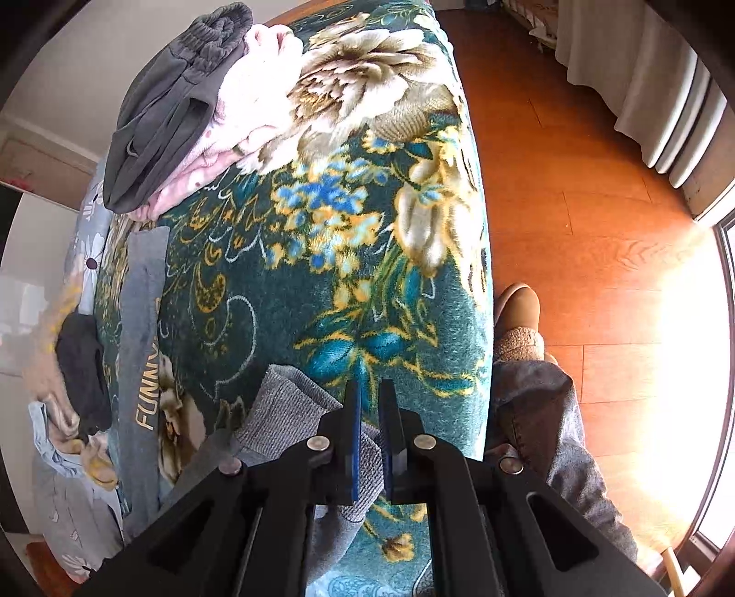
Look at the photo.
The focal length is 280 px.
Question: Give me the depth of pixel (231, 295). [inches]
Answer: 9 in

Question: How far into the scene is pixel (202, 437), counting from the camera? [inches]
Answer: 8 in

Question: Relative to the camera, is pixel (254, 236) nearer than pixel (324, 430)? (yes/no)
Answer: no

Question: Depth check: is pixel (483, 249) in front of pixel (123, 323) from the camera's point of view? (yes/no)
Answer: yes

